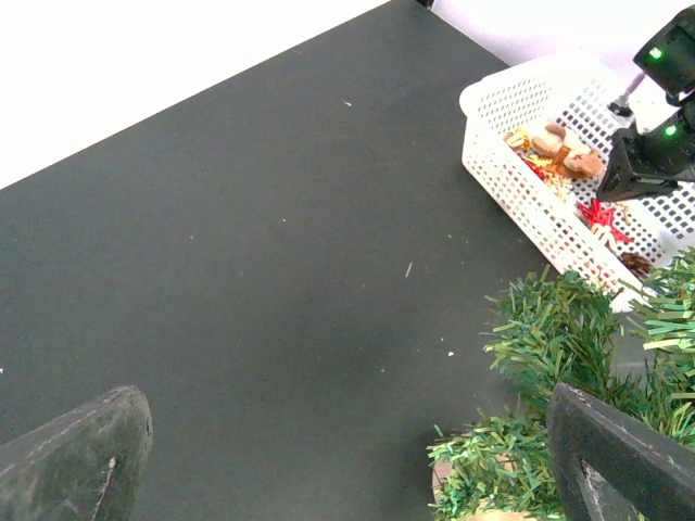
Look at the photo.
**If I drew a straight line from the spot at pixel (418, 168) to the spot at pixel (105, 335), how long would it be? Answer in inches.**
16.7

**How far is the spot at pixel (105, 335) from me, looking through this camera? Answer in inches.**
16.2

**How far back from the lens is the spot at pixel (80, 193)? Answer in inches.**
18.9

**Which is the more distant of the spot at pixel (675, 226) and the spot at pixel (561, 41)?**
spot at pixel (561, 41)

**How far off is the spot at pixel (505, 502) from whoever took this picture? Answer in inches.**
7.8

